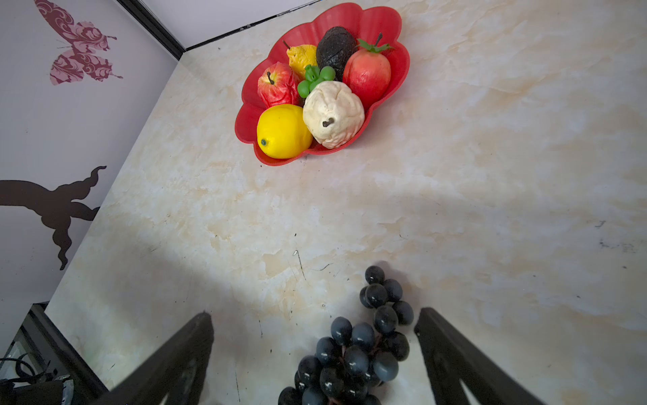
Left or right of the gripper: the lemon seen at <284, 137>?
left
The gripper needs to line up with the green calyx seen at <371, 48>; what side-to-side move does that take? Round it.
right by 6 centimetres
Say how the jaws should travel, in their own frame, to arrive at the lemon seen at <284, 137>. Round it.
left by 4 centimetres; up by 3 centimetres; forward by 20 centimetres
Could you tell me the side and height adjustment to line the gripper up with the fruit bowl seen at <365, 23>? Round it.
right by 7 centimetres; up by 15 centimetres
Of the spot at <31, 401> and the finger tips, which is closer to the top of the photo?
the finger tips
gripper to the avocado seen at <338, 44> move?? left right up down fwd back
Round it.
right by 3 centimetres; up by 12 centimetres; forward by 29 centimetres
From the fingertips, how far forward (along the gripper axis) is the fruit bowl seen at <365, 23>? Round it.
31 centimetres
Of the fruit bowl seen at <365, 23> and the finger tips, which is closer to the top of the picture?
the fruit bowl seen at <365, 23>
